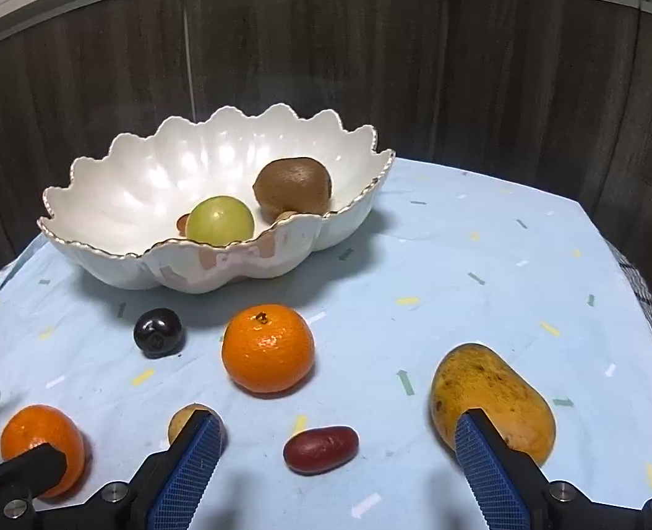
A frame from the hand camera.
### For this image, determine the depth of the yellow-brown mango @ (x=493, y=402). (Unit: meters) Just the number.
0.137

### For this image, determine the depth of the small dark red oval fruit @ (x=321, y=449). (Unit: meters) Just the number.
0.145

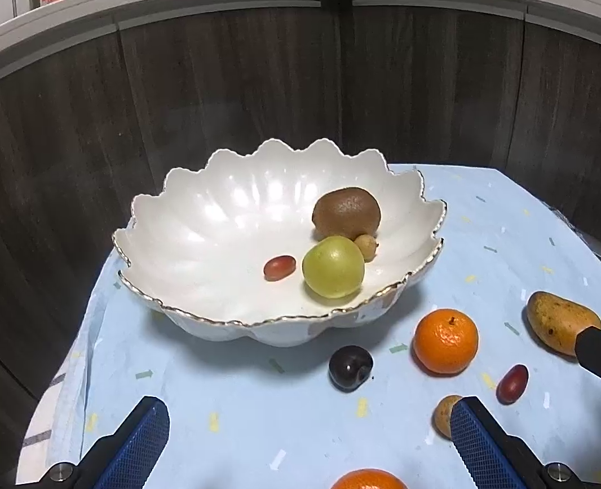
### For this image, determine the depth of the dark plum @ (x=350, y=367). (Unit: meters) Just the number.
0.208

### For this image, determine the depth of the kiwi @ (x=346, y=212). (Unit: meters) Just the number.
0.308

